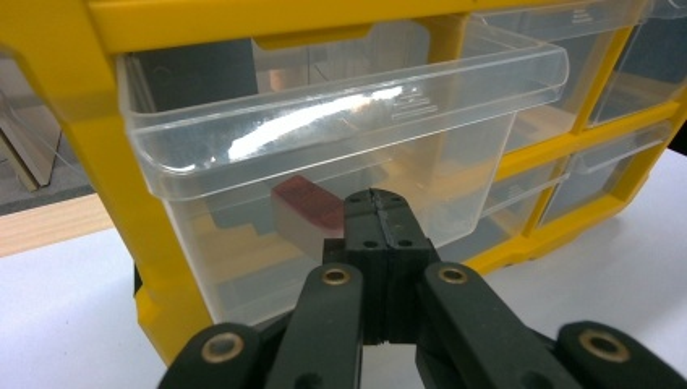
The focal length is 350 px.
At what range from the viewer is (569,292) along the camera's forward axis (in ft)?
0.911

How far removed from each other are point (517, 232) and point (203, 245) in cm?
26.1

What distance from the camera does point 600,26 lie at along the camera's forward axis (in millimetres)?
162

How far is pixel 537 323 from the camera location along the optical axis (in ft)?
0.841

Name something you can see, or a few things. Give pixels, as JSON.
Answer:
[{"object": "part-open clear drawer", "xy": [324, 153]}]

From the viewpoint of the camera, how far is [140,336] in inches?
9.47

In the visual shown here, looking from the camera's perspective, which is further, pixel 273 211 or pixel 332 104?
pixel 273 211

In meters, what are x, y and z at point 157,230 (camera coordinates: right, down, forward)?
(-0.061, 0.012, 0.115)

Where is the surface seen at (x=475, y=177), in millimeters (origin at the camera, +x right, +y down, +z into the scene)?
(62, -8, 166)

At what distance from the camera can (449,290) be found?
0.219 ft

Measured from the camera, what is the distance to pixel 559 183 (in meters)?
0.262

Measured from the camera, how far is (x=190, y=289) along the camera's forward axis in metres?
0.135

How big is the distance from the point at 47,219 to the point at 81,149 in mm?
336

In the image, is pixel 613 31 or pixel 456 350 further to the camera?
pixel 613 31

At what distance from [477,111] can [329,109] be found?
4.5 cm

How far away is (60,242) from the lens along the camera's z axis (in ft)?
1.002

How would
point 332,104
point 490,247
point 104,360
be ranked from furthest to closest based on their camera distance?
1. point 490,247
2. point 104,360
3. point 332,104

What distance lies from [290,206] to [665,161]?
0.519 m
